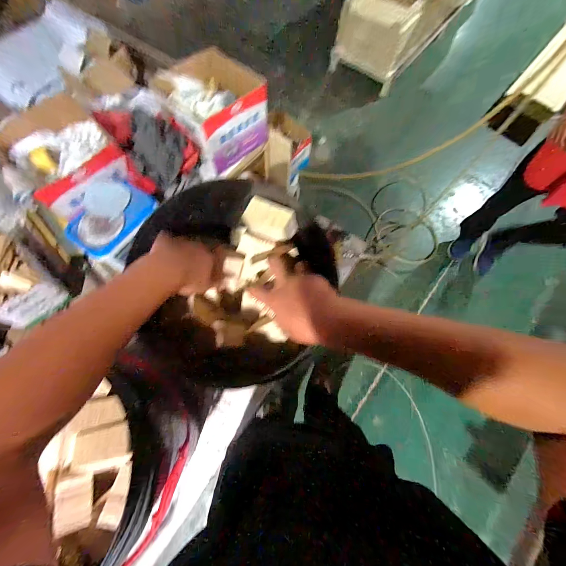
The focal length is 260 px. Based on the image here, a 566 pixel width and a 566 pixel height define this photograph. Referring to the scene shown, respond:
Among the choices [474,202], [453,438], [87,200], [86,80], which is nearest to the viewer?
[453,438]

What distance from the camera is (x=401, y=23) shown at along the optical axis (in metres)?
1.780

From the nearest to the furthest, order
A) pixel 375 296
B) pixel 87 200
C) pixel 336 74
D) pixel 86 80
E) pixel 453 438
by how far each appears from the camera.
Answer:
pixel 453 438, pixel 87 200, pixel 86 80, pixel 375 296, pixel 336 74

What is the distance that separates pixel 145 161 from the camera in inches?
30.54

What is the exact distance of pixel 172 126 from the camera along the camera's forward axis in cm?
83.4

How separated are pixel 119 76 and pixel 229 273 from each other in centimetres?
108.8

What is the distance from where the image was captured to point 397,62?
1.990 m

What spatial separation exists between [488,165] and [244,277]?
219.4 centimetres

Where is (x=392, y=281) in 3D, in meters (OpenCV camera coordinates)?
(0.688, -0.009, 1.648)

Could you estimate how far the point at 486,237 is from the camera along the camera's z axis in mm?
1514

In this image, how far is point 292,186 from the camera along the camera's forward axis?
150.4 cm

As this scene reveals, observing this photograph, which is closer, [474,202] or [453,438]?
[453,438]

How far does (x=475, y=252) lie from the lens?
157.5cm

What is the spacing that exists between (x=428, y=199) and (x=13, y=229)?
220.1 cm

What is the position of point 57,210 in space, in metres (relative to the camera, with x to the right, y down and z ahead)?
(-0.639, -0.204, 0.745)

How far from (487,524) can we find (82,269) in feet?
3.392

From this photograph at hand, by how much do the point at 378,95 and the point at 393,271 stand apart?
5.125 ft

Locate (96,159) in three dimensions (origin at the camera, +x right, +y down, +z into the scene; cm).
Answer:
(-52.7, -34.9, 74.6)

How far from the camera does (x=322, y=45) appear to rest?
6.722ft

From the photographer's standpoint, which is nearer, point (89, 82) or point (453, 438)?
point (453, 438)

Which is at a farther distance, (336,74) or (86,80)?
(336,74)

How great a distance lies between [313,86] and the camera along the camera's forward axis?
2.127m

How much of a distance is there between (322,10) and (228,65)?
1685 millimetres
